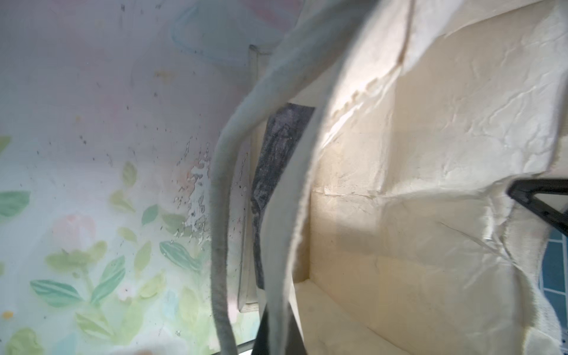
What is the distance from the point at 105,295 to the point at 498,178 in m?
0.432

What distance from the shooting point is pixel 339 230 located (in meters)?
0.280

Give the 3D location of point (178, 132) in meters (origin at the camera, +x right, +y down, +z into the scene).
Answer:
(-0.139, -0.074, 0.277)

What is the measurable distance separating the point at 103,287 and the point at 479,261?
408mm

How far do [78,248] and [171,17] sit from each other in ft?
1.001

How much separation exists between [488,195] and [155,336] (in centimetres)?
40.4

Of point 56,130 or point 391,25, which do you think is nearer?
point 391,25

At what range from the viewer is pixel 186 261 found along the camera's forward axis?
0.904ft

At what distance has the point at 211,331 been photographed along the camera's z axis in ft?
0.940

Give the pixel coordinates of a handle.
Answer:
[221, 215]

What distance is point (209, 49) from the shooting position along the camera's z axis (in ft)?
0.978

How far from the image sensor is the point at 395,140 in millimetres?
230

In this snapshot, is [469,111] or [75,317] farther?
[75,317]

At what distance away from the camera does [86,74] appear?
240 mm

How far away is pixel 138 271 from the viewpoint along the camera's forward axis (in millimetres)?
253

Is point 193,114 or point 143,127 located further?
point 193,114

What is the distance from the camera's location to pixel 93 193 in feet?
0.781

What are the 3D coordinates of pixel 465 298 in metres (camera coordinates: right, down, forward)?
(0.178, 0.096, 0.187)
